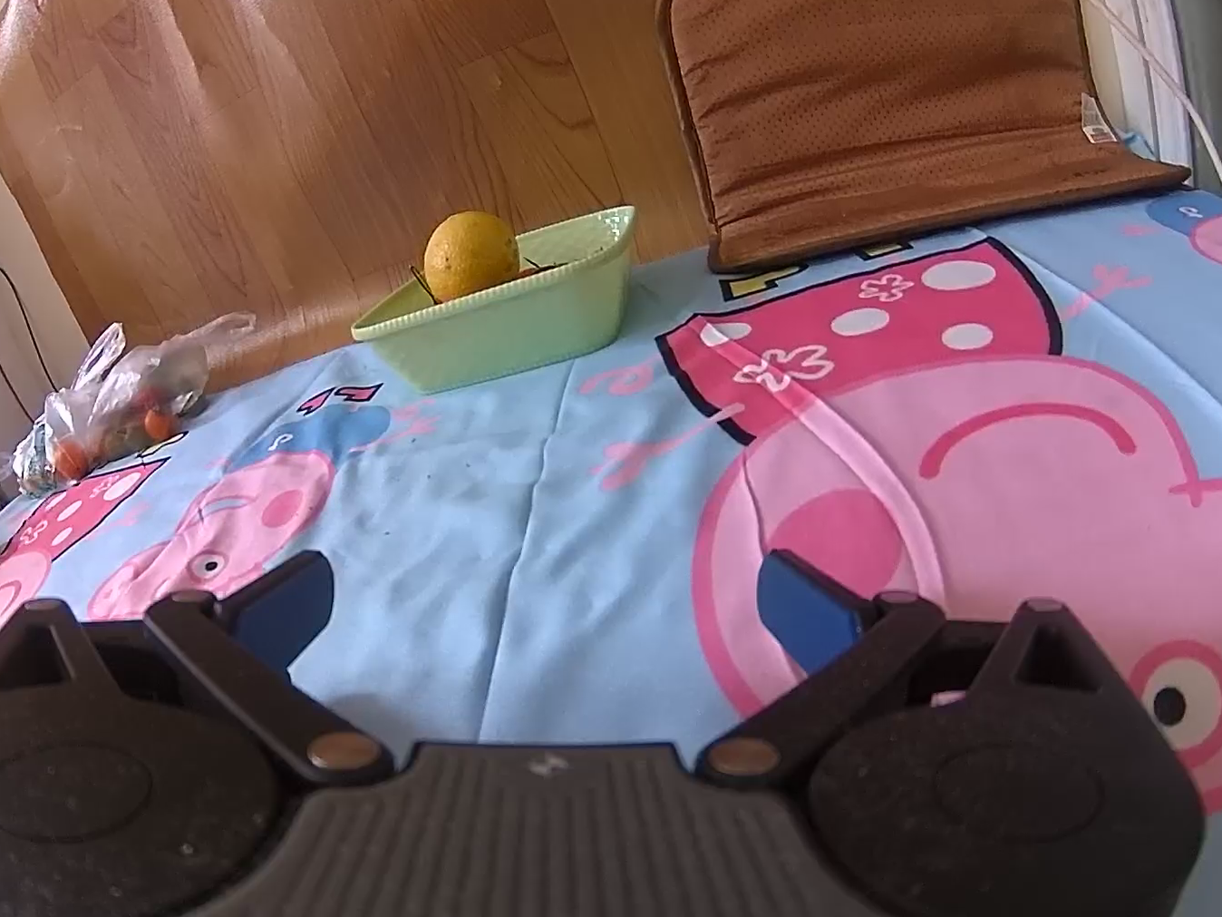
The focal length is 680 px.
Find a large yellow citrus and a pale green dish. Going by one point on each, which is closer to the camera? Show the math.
Large yellow citrus: at (470, 255), depth ≈ 41.3 cm
Pale green dish: at (551, 316), depth ≈ 36.2 cm
Comparison: 36.2 < 41.3
Closer to the camera: pale green dish
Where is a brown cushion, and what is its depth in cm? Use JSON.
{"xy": [884, 74], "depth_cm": 43.9}
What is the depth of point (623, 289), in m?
0.38
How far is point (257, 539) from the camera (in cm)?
31.5
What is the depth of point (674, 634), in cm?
17.9
